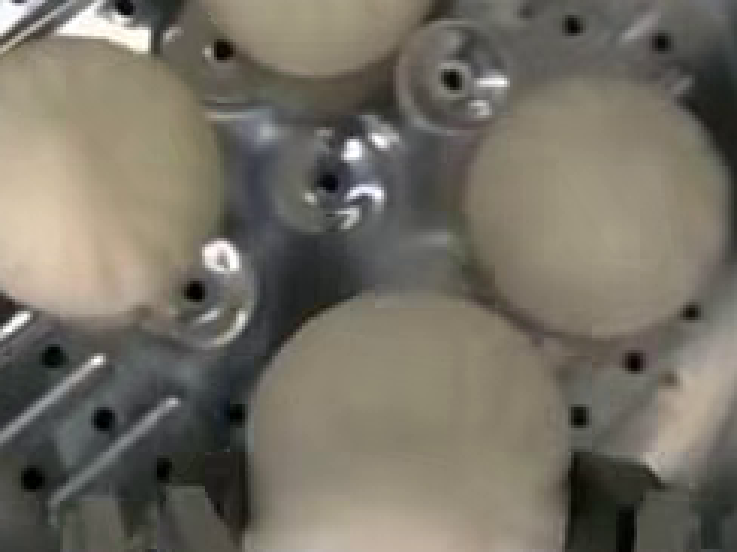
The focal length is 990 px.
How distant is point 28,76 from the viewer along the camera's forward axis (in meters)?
0.242

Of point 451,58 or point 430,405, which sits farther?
point 451,58

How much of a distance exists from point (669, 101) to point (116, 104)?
149 mm

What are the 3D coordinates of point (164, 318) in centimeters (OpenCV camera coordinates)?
(-5.9, 1.2, 28.6)

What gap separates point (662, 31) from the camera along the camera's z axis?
31.3 cm

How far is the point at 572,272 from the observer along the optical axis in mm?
270

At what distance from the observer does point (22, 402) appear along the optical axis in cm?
27.8

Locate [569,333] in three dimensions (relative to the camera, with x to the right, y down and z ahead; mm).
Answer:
(58, 16, 289)

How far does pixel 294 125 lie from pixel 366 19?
1.67 inches

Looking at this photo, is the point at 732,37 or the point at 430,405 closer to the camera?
the point at 430,405

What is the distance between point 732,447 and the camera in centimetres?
27.7

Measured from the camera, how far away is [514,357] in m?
0.230

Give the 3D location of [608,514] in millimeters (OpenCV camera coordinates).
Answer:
(49, 49, 204)

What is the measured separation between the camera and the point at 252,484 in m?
0.224

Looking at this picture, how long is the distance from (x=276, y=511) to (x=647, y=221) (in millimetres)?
122

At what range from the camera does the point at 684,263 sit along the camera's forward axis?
266 mm

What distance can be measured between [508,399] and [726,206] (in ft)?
0.303

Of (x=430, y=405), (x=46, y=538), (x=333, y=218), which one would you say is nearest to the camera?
(x=430, y=405)

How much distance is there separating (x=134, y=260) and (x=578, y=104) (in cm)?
12.7

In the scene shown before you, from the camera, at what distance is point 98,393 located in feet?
0.923

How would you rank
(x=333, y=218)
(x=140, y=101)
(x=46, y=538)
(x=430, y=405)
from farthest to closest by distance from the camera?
(x=333, y=218) → (x=46, y=538) → (x=140, y=101) → (x=430, y=405)

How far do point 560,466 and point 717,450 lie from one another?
83mm

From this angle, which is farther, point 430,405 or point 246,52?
point 246,52
